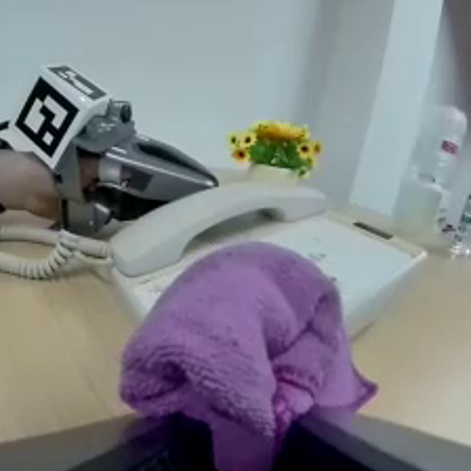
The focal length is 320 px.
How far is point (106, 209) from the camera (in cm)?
29.7
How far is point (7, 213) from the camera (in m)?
0.316
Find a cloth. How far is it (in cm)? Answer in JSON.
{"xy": [244, 343], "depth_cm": 8.3}
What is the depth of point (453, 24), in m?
2.056
